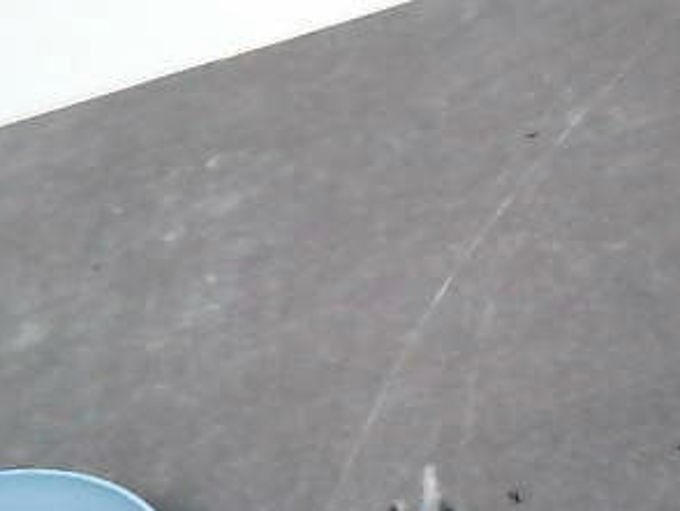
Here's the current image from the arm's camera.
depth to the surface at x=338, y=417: 366 millimeters
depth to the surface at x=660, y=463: 298 millimeters
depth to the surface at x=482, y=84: 592 millimeters
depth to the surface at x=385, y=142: 561 millimeters
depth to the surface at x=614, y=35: 593 millimeters
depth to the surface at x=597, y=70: 559 millimeters
